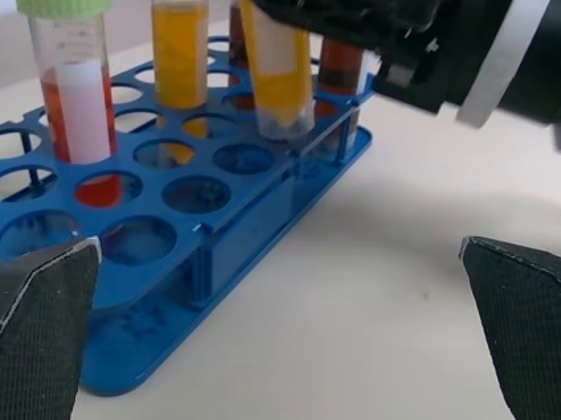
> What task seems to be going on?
A robot gripper seems to be putting a tube into a rack or taking it out.
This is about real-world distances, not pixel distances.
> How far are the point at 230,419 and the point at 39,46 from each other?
~16.2 cm
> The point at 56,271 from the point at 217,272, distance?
They're about 14.7 cm apart.
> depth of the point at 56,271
It's about 7.8 cm away.
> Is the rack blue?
Yes, it's blue.
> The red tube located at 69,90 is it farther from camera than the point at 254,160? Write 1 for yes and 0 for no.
0
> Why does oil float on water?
Oil is less dense than water and doesn't mix with it.
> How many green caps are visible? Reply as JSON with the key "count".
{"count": 1}
